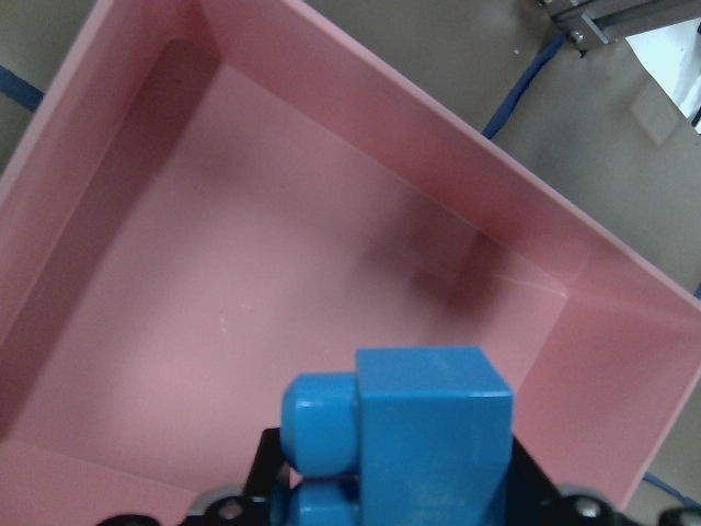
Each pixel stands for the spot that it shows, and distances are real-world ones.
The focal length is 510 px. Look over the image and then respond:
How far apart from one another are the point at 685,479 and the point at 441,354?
0.445m

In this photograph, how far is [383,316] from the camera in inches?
12.39

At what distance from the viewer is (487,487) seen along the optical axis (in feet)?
0.437

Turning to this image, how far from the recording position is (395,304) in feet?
1.036

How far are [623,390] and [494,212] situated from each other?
0.135 m

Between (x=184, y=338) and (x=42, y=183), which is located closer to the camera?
(x=42, y=183)

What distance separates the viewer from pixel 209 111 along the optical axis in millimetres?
258

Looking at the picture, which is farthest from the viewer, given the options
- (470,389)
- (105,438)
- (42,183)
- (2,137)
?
(105,438)

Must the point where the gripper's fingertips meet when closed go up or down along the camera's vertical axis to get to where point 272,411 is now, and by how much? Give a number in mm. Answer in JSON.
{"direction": "down", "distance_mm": 29}

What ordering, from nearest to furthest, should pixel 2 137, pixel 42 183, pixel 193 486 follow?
1. pixel 42 183
2. pixel 2 137
3. pixel 193 486

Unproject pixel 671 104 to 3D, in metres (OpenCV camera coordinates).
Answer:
(0.228, -0.115, 0.362)

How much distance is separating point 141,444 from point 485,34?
30.7 centimetres

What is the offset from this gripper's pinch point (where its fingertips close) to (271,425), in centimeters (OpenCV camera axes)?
(-6.2, 3.8, 14.3)

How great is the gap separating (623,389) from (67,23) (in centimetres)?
35.3

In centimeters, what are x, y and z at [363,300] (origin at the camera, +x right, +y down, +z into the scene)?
(0.6, 2.2, 30.8)

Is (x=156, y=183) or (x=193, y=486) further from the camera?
(x=193, y=486)

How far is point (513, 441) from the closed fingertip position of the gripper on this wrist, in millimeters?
38

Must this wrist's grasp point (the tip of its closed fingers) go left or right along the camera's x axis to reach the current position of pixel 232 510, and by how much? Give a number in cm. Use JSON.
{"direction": "left", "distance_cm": 3.9}

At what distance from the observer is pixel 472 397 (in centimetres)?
13.0

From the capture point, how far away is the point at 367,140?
0.876 ft

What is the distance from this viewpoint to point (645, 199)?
1.215 ft

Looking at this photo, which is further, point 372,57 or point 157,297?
point 157,297

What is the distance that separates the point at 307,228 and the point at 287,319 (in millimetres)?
54

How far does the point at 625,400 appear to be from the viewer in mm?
298

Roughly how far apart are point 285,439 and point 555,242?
0.667 feet

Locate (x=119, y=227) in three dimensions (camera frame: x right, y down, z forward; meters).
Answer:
(-0.117, -0.019, 0.254)

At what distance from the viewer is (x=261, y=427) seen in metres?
0.302
